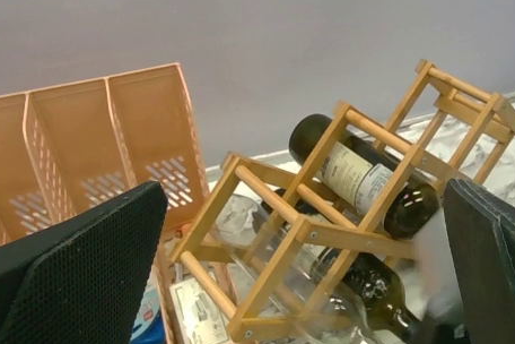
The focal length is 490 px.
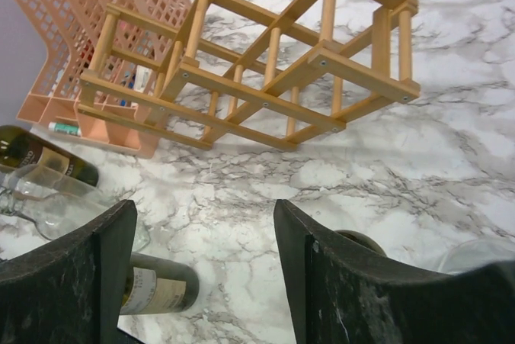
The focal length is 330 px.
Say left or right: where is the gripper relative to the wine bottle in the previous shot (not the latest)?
Left.
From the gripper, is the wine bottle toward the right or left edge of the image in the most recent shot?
Left.
